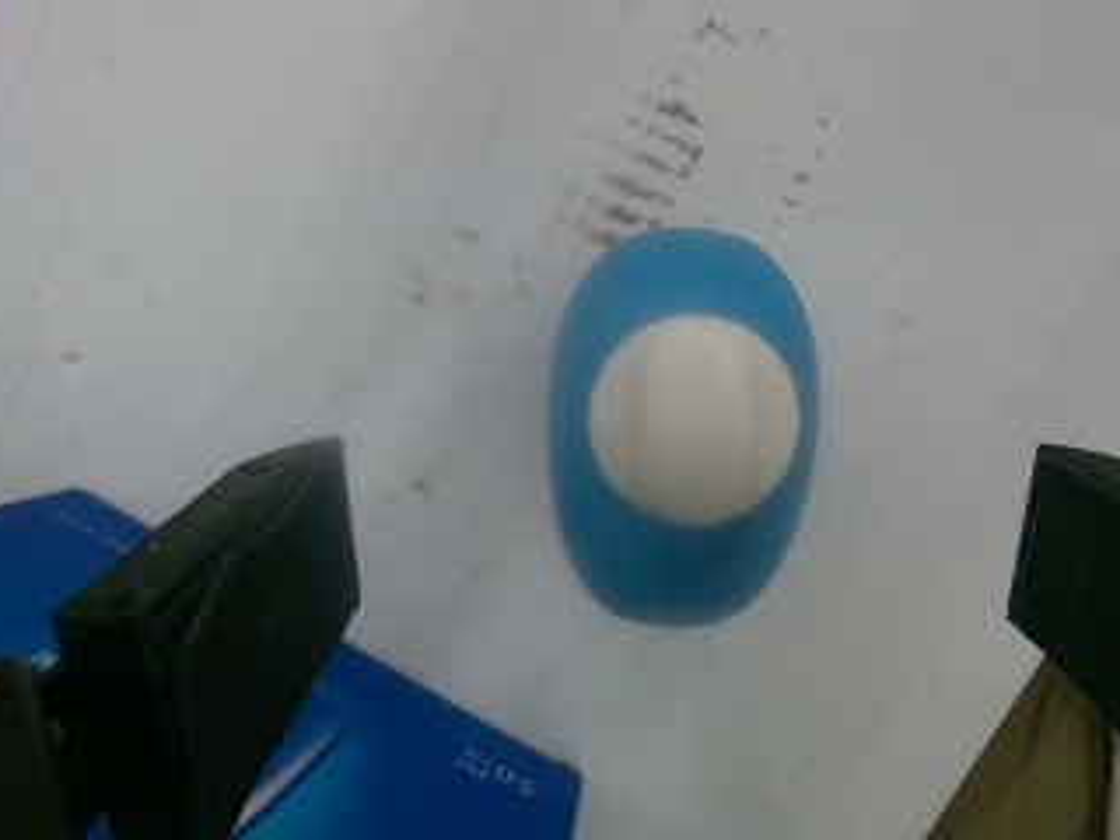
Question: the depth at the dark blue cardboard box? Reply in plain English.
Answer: I'd estimate 27.1 cm.

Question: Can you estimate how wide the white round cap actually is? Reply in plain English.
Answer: About 3.2 cm, judging by the image.

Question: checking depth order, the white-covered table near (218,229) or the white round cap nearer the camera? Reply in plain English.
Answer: The white round cap, I think.

